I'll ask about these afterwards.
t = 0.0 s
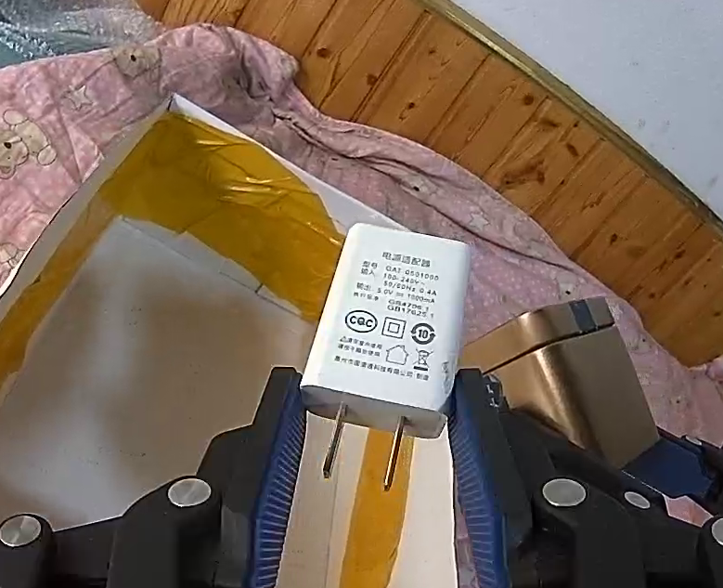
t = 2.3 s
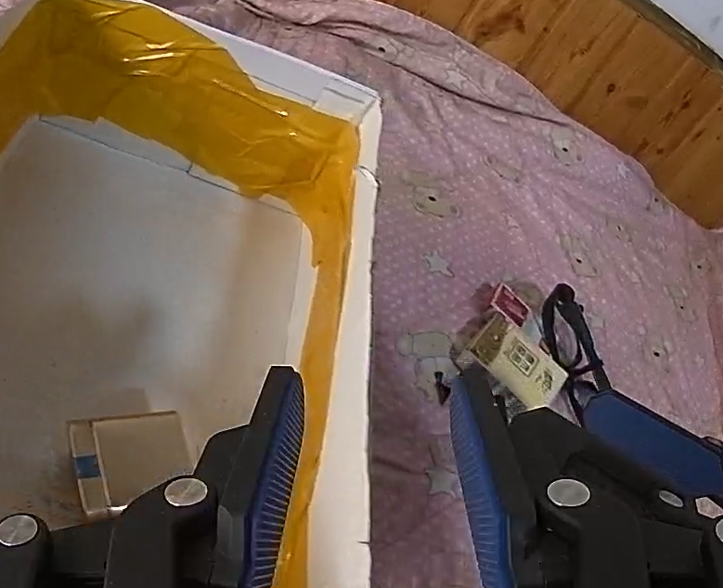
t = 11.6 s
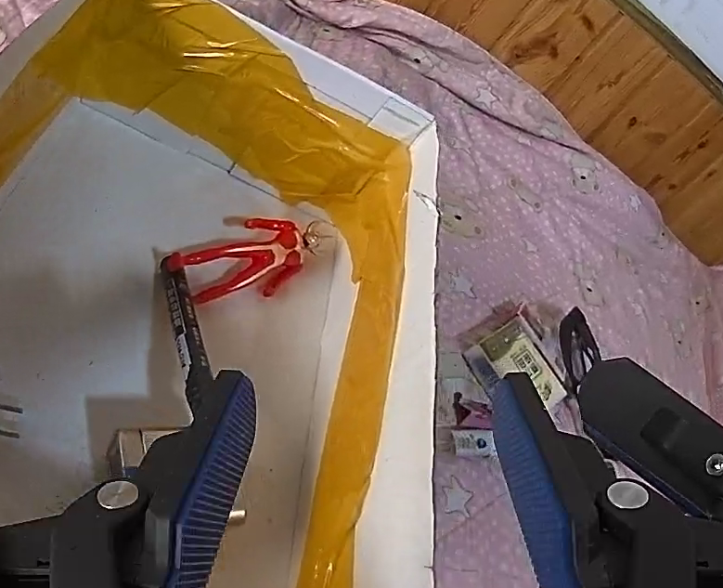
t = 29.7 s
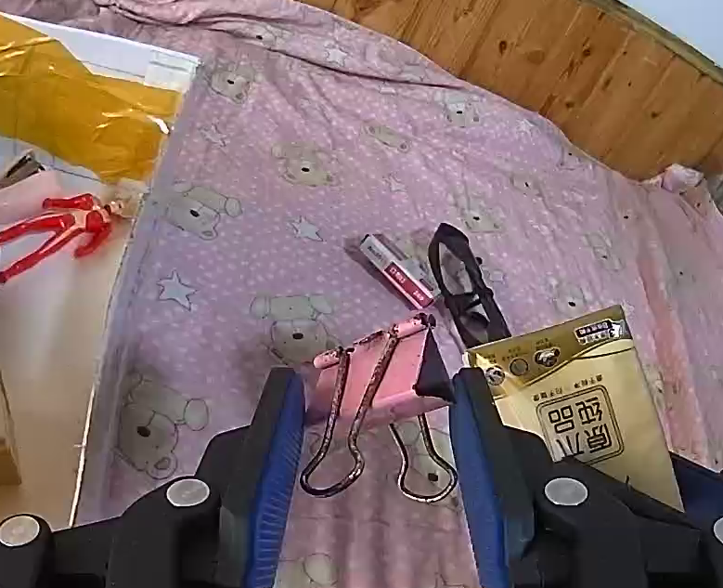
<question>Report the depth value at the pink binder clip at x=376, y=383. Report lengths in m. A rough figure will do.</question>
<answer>0.12 m</answer>
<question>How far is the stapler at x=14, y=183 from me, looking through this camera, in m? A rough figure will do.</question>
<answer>0.34 m</answer>
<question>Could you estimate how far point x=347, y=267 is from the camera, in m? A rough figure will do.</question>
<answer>0.44 m</answer>
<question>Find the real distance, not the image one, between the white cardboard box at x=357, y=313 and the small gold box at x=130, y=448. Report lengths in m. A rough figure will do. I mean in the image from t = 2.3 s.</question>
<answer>0.12 m</answer>
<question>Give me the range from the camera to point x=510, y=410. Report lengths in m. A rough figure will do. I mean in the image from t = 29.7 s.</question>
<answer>0.17 m</answer>
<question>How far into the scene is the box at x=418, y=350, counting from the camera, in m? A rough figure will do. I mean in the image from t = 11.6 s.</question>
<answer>0.24 m</answer>
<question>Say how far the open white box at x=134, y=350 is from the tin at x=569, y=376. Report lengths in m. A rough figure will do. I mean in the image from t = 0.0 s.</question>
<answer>0.29 m</answer>
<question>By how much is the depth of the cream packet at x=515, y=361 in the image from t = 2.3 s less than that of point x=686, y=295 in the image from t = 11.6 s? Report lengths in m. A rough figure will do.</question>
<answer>0.32 m</answer>
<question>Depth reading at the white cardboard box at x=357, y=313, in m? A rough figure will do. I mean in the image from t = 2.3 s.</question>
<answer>0.23 m</answer>
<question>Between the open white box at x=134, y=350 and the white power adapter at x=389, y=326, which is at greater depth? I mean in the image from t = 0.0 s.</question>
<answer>the open white box</answer>
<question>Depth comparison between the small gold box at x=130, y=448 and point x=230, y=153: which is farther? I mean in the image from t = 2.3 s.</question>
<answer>point x=230, y=153</answer>
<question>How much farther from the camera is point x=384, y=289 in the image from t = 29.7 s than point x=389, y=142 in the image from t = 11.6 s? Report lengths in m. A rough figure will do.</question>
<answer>0.08 m</answer>
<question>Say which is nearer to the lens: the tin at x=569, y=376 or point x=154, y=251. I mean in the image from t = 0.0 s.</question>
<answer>the tin at x=569, y=376</answer>
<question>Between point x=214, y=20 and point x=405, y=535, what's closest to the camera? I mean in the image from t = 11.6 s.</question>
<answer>point x=405, y=535</answer>
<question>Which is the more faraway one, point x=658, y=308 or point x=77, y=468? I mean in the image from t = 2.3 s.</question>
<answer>point x=658, y=308</answer>
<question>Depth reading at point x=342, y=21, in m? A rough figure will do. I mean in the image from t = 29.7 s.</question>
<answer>0.62 m</answer>
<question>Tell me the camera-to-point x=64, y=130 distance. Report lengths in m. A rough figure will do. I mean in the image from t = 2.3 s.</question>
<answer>0.35 m</answer>
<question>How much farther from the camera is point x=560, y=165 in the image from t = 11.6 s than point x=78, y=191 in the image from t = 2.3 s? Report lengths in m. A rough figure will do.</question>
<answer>0.32 m</answer>
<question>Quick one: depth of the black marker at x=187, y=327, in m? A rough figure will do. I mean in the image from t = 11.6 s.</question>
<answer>0.28 m</answer>
